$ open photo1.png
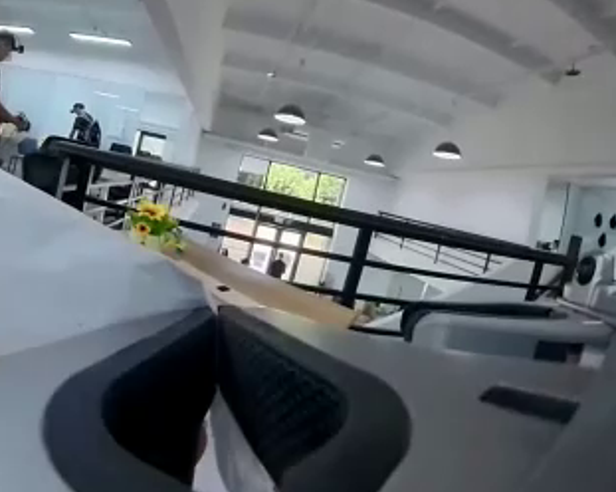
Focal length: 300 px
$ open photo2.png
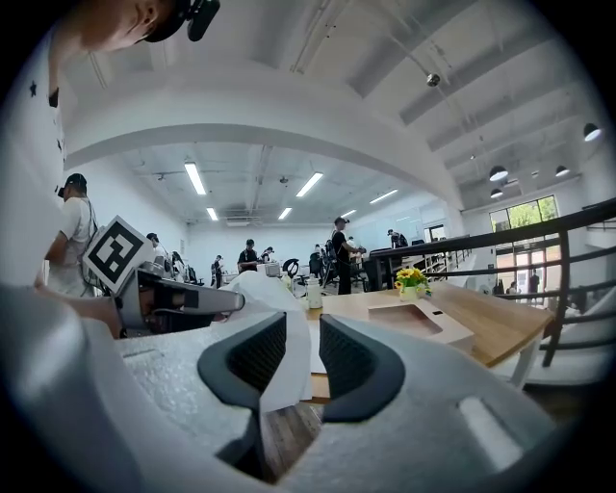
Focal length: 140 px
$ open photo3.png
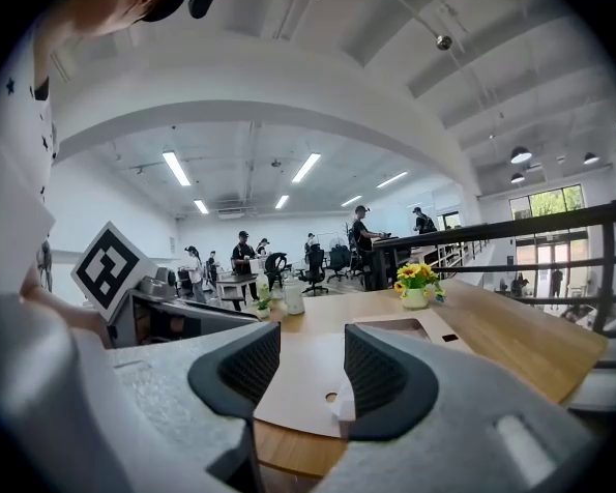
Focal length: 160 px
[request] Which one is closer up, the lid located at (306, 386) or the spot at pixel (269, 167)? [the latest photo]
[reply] The lid located at (306, 386)
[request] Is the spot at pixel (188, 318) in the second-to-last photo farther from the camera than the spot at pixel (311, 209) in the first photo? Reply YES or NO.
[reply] NO
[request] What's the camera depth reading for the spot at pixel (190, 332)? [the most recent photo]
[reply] 0.11 m
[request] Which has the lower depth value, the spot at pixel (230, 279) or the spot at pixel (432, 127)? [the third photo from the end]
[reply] The spot at pixel (230, 279)
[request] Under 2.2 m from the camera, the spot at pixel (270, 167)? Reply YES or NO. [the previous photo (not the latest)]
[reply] NO
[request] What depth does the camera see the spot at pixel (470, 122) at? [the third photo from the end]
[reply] 6.12 m
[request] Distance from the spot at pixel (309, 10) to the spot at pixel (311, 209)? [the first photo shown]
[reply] 3.78 m
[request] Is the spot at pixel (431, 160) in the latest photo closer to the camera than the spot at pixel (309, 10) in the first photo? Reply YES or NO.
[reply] YES
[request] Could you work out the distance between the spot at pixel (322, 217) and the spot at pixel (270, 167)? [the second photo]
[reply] 3.64 m
